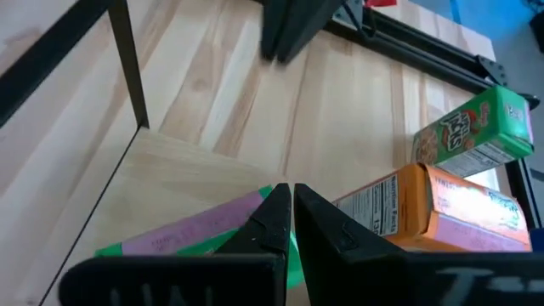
1. hey which is further back, point (25,121) or point (450,154)
point (450,154)
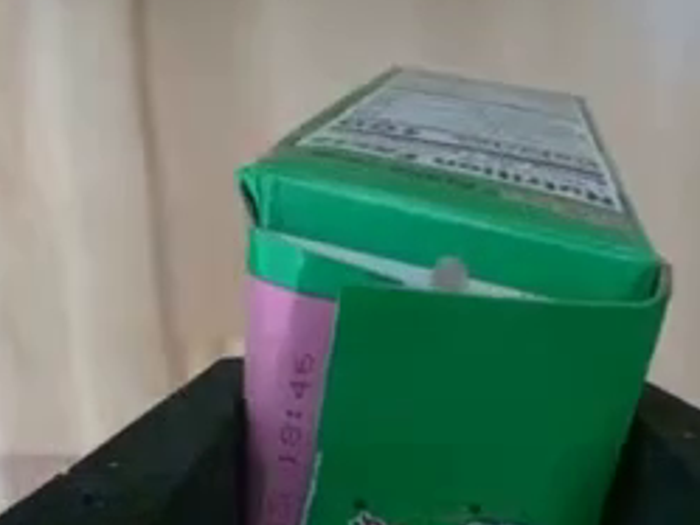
2. hey which is further back, point (240,473) or point (144,116)
point (144,116)
